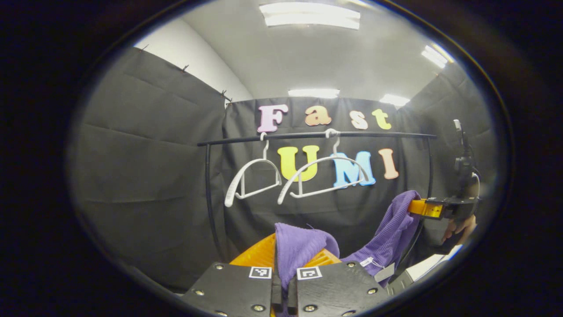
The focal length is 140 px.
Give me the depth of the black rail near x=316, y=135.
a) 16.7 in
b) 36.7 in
a

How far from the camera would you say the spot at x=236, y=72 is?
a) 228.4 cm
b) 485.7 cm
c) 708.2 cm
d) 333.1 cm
a

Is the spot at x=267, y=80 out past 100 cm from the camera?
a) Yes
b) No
a

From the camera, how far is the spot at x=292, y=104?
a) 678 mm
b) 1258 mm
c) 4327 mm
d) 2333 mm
b

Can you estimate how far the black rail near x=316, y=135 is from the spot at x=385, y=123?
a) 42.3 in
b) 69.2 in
a

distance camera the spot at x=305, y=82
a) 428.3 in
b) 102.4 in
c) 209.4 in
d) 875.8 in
b

